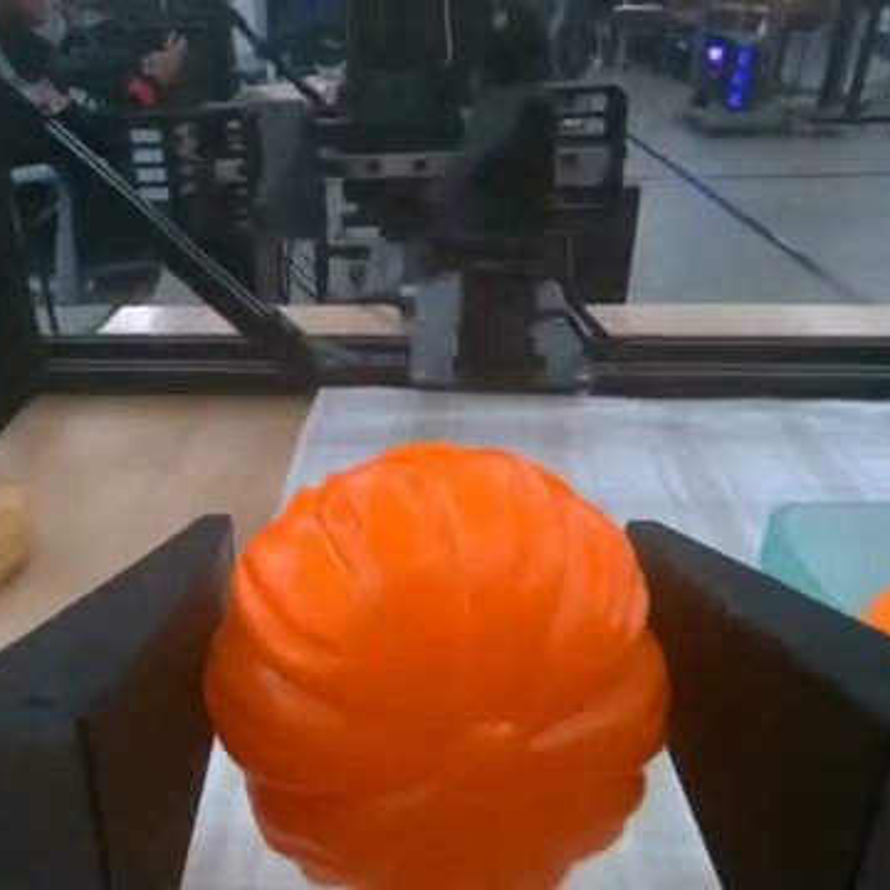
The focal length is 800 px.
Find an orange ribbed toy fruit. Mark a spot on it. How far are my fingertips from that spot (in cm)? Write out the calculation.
Where the fingertips would meet: pixel (420, 576), depth: about 10.9 cm
Orange ribbed toy fruit: pixel (436, 656), depth: about 7.6 cm
Ahead = object depth - fingertip depth = 7.6 - 10.9 = -3.3 cm
Right of the fingertips: about -0.2 cm
Down from the fingertips: about 0.2 cm
Distance = sqrt(ahead^2 + right^2 + down^2) = sqrt((-3.3)^2 + (-0.2)^2 + 0.2^2) = 3.3 cm
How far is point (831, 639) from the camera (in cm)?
7.1
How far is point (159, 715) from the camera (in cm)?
7.8
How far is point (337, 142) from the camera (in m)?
0.34
